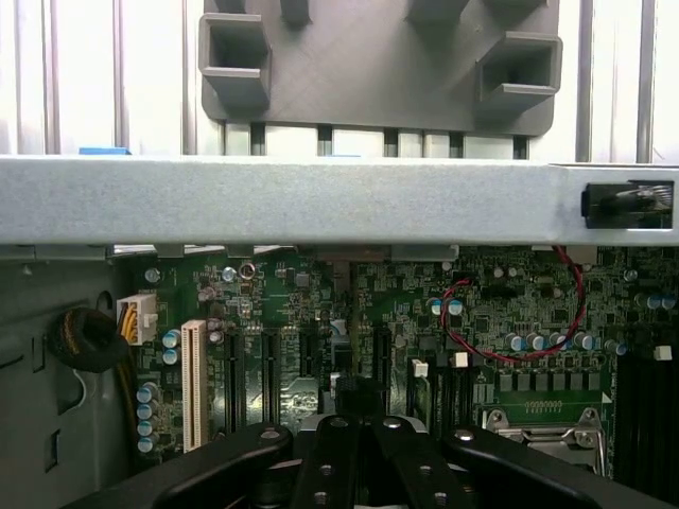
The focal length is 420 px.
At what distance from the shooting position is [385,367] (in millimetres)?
231

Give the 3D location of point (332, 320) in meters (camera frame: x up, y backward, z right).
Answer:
(-0.034, -0.233, -0.003)

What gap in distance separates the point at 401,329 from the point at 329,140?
0.119 meters

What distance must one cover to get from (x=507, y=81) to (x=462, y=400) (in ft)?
0.606

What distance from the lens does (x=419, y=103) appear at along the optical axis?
9.68 inches

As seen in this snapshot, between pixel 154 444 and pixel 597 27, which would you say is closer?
pixel 154 444

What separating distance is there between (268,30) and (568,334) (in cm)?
24.3

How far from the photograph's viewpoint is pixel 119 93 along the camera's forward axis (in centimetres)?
24.4

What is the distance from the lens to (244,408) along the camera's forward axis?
23.2 cm

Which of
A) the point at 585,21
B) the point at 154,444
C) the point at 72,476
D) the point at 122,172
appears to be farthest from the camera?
the point at 585,21

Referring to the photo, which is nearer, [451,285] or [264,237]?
[264,237]

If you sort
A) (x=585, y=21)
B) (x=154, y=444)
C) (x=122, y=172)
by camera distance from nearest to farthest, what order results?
(x=122, y=172), (x=154, y=444), (x=585, y=21)

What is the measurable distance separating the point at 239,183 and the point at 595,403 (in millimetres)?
253

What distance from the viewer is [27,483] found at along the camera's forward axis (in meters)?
0.156

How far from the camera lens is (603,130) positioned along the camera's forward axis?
25.8cm

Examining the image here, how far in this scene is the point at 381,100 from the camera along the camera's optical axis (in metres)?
0.245

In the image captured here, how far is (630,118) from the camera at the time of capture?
25.8 centimetres

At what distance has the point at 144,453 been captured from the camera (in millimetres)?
227

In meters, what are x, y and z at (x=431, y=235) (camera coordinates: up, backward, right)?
(0.005, -0.082, 0.018)

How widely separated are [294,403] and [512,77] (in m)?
0.222

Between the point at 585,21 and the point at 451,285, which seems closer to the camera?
the point at 451,285

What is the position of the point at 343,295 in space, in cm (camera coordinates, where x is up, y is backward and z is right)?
(-2.0, -23.3, 0.3)

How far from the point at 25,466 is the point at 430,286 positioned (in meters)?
0.196
